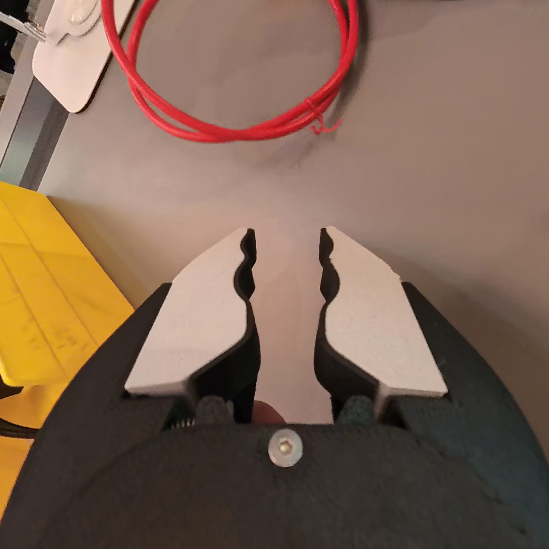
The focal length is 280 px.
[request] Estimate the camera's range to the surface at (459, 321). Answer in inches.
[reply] 5.5 in.
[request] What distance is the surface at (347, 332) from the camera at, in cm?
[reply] Around 7.5 cm.
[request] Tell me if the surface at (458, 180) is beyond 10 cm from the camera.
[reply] Yes.
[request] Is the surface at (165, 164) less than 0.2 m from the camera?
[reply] No.
